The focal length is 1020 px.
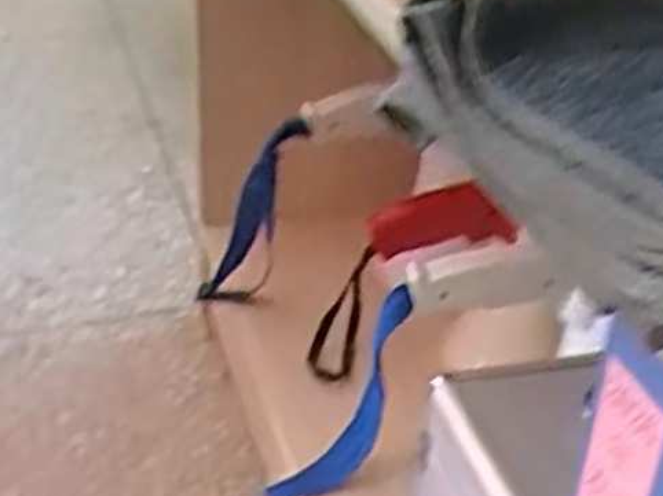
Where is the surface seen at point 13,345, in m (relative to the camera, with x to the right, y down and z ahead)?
(-0.288, 0.092, 0.977)

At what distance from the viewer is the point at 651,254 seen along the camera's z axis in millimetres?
236

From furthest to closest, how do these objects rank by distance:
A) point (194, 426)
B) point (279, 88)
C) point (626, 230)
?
point (279, 88), point (194, 426), point (626, 230)

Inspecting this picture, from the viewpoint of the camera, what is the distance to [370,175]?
84.5 cm

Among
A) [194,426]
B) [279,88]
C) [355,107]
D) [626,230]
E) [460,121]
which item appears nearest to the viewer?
[626,230]

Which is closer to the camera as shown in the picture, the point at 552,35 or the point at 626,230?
the point at 626,230

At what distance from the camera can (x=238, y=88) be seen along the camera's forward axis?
108.0 centimetres

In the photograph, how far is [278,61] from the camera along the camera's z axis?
106.6cm

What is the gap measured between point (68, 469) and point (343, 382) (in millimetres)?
246

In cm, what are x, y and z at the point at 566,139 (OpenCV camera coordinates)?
(6.6, -3.1, 28.8)

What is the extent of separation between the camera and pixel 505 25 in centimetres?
32.2

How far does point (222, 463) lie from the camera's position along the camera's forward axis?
2.823ft

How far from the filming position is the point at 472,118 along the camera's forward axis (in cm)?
30.4

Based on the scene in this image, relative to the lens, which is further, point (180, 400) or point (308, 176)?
point (180, 400)

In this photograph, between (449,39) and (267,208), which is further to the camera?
(267,208)

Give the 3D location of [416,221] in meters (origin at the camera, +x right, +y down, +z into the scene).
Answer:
(0.061, -0.019, 0.736)

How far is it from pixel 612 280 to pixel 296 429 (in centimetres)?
59.8

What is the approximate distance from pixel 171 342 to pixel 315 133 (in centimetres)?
29.3

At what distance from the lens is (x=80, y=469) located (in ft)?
2.80

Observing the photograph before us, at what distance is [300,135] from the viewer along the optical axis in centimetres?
80.0

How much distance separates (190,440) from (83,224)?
1.249ft

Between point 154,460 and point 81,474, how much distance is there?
0.06 metres

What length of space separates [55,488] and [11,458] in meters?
0.06
